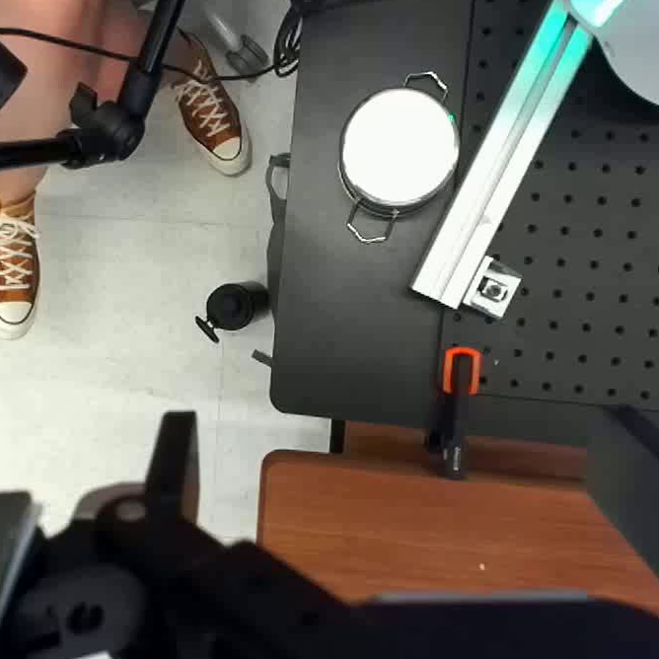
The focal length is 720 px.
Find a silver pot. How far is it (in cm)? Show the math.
Position in the image: (401, 135)
Edges: (339, 166), (458, 148)
Size in pixels = sqrt((458 - 339)^2 + (166 - 148)^2) = 120 px
Real size: about 8.5 cm
Distance from the camera = focal length * real size / size in pixels = 720 * 8.5 / 120 = 51.0 cm
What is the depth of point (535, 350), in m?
0.603
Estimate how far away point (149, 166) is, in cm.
147.7
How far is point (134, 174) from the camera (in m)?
1.483
